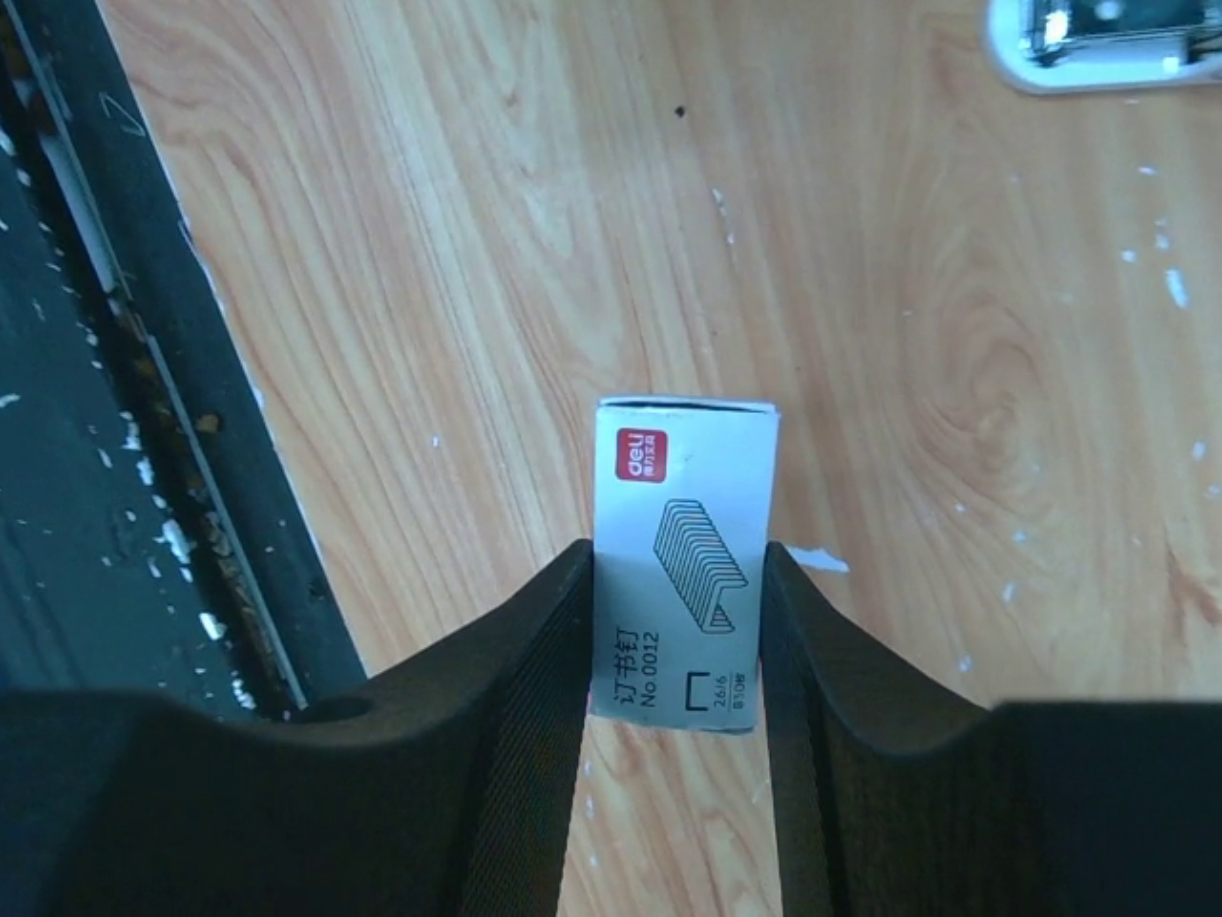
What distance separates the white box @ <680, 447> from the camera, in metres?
The distance from the camera to the white box @ <680, 447> is 0.133 metres.
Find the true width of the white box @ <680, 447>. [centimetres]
Edge to edge, the white box @ <680, 447> spans 2.7 centimetres.
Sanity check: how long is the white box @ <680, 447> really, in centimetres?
Based on the photo, the length of the white box @ <680, 447> is estimated at 5.5 centimetres.
